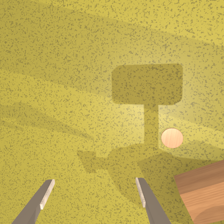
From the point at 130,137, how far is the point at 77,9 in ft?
0.55

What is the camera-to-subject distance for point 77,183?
212mm

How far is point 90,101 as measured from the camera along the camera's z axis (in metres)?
0.20

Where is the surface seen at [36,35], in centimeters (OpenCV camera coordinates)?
(-9.9, -10.0, 20.3)

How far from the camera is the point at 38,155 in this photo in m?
0.22

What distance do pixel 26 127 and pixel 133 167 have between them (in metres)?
0.16

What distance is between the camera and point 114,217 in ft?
0.67

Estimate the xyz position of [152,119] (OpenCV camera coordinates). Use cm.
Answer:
(4.6, 0.9, 18.2)

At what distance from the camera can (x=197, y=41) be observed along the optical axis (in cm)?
16.5

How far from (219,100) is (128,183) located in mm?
137

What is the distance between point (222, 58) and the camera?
0.16 m

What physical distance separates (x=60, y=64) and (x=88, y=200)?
7.18 inches

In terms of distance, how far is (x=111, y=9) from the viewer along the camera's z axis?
17.9 centimetres

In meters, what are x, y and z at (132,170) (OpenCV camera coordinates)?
(0.024, 0.072, 0.194)

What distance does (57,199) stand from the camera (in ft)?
0.73

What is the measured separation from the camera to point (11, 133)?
8.96 inches
